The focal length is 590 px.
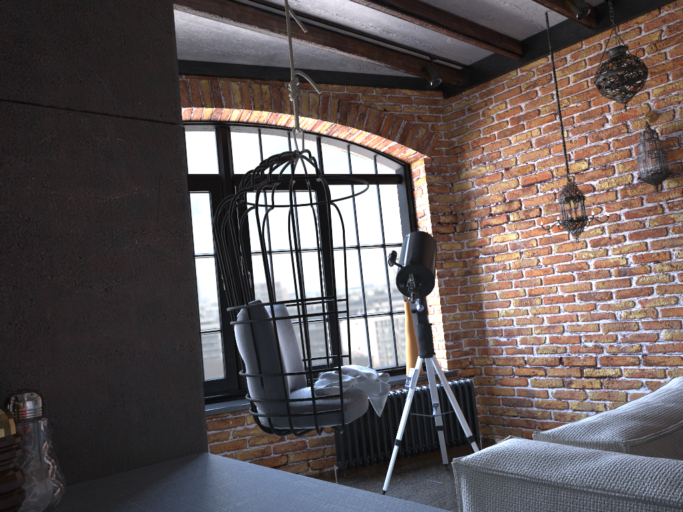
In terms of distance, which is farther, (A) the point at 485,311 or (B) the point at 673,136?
(A) the point at 485,311

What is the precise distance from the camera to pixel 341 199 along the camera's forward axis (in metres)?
2.80

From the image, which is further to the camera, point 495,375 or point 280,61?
point 495,375

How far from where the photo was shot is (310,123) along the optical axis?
418 cm

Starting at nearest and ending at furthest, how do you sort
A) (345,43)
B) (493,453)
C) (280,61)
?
(493,453) < (345,43) < (280,61)

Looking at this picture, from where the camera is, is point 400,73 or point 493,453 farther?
point 400,73

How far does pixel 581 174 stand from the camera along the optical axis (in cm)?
376

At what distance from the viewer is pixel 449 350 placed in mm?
4347

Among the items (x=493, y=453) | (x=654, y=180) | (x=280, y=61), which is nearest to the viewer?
(x=493, y=453)

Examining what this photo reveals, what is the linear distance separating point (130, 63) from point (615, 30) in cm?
352

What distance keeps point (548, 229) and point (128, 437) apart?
318 cm

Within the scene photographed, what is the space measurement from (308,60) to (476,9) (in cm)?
114

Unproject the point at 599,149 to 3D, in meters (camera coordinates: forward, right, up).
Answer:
(3.67, 1.60, 0.68)

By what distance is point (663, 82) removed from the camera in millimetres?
3382

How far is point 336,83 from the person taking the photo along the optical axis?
166 inches

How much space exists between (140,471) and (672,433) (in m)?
1.41

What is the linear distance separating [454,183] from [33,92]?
397 cm

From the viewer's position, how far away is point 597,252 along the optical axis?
369cm

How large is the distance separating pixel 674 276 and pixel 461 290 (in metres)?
1.48

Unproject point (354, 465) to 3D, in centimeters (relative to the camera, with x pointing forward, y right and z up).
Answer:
(372, 8, -130)

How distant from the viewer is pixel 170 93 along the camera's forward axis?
92 centimetres

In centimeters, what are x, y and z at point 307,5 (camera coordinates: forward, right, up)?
(327, -19, 141)

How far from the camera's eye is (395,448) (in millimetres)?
3254
